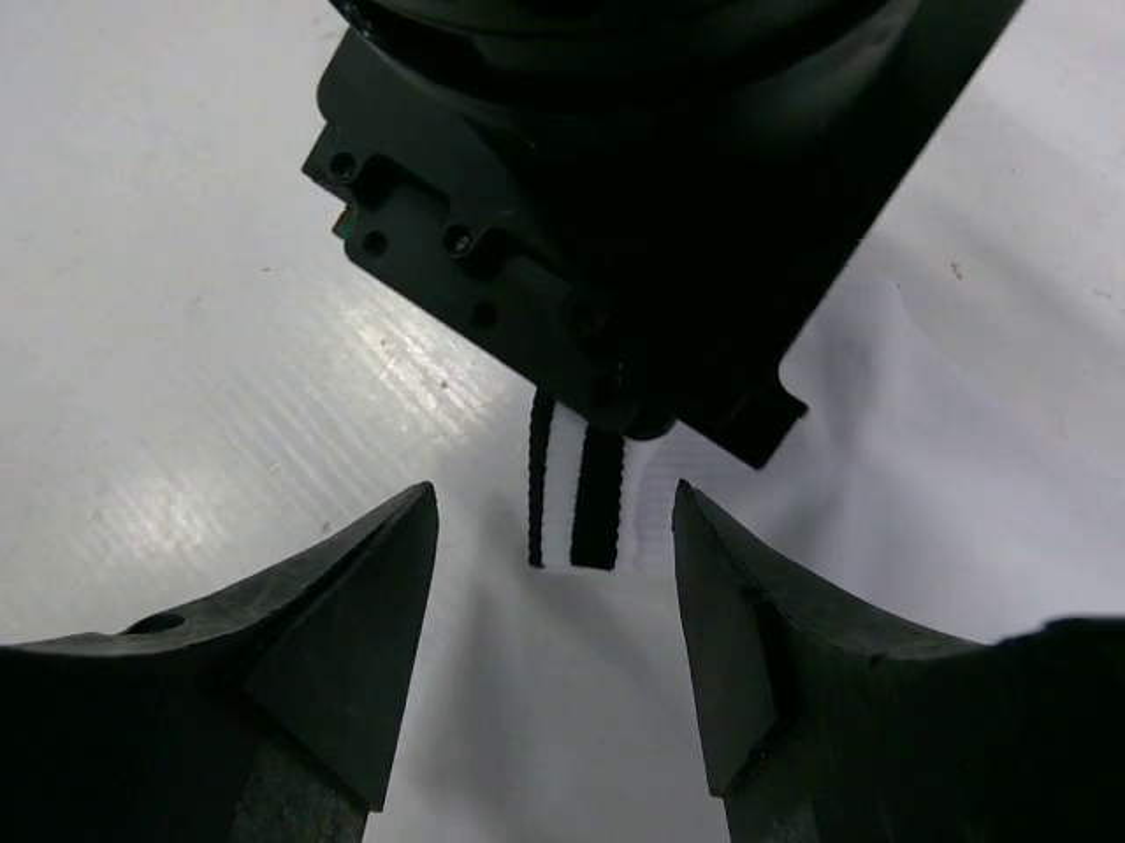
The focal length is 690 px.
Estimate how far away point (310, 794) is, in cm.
8.2
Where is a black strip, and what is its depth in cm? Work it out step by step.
Location: (595, 531)
Opposite edges: (577, 496), (619, 500)
Span in pixels = sqrt((619 - 577)**2 + (500 - 496)**2) = 42 px
Physical span ~ 1.1 cm
Depth = focal length * physical span / span in pixels = 690 * 1.1 / 42 = 18.1 cm
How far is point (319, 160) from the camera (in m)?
0.100
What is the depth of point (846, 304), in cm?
21.6
